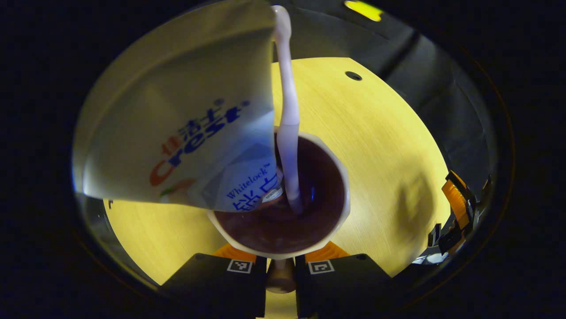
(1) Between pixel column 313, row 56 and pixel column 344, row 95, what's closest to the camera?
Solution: pixel column 344, row 95
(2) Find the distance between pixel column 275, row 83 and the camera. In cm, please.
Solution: 26.5
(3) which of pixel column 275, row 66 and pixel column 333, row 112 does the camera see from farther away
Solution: pixel column 275, row 66
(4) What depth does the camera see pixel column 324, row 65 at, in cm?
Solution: 30.0
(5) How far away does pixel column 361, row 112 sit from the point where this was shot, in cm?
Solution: 25.0
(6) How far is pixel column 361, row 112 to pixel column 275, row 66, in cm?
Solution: 24.7
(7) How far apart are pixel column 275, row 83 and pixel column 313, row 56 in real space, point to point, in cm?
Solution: 20.1
